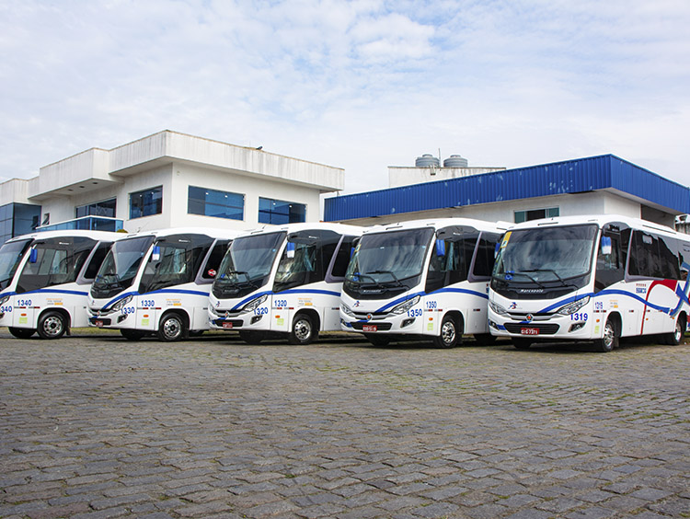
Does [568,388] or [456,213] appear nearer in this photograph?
[568,388]

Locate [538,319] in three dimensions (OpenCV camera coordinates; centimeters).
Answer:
(405, 126, 1420)

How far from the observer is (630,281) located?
15.3 metres

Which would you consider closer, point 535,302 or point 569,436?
point 569,436

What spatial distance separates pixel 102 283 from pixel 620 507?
52.4 ft

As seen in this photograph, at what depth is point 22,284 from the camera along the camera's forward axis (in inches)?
697

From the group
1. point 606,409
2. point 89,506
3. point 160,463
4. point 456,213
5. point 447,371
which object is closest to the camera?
point 89,506

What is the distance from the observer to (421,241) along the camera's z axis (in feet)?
51.7

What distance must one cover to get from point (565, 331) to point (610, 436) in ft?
26.6

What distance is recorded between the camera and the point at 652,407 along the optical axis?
25.0 feet

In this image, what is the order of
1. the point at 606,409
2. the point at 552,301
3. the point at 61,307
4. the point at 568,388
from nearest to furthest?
the point at 606,409 → the point at 568,388 → the point at 552,301 → the point at 61,307

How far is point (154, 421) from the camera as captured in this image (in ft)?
21.7

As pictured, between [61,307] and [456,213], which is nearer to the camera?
[61,307]

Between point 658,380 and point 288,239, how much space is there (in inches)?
373

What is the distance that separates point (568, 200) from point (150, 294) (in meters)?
15.9

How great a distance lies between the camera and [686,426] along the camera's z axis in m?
6.56

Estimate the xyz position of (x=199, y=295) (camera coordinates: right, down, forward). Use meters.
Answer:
(-3.97, 0.99, 18.50)

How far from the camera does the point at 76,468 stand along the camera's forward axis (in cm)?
491

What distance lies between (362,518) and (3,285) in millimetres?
16537

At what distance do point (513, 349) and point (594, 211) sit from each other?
10.7 m

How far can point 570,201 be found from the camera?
25453 mm

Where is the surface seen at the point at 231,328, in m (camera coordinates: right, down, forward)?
(-2.79, 1.71, 16.72)

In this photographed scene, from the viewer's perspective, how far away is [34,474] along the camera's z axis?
476 cm
